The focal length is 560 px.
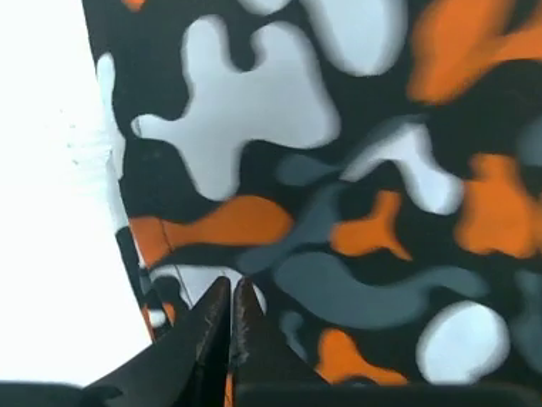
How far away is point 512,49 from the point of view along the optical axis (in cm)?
16.9

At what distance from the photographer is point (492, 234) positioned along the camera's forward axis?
187 millimetres

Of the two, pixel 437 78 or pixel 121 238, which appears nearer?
pixel 437 78

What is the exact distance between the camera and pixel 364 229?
18.8 cm

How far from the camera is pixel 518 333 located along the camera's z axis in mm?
197

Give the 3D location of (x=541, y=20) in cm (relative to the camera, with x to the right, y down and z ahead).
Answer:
(7.9, -5.3, 16.6)

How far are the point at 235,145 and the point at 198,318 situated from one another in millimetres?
82

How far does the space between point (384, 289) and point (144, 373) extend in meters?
0.126

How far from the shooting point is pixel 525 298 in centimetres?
19.3

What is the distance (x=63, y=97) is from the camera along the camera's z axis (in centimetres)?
18.1

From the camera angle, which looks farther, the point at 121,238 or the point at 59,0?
the point at 121,238

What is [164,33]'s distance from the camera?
175 millimetres

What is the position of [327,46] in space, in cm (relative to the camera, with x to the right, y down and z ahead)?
(1.7, -4.7, 17.1)

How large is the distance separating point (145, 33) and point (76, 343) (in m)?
0.118

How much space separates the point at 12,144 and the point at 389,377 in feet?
0.506

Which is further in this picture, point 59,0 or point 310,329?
point 310,329

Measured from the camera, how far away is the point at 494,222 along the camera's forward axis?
0.608 ft

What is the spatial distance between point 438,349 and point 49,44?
0.547 feet

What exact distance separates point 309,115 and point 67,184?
0.280 feet

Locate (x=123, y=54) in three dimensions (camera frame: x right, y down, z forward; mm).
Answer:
(-47, -47, 178)

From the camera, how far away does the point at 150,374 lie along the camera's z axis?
0.082m
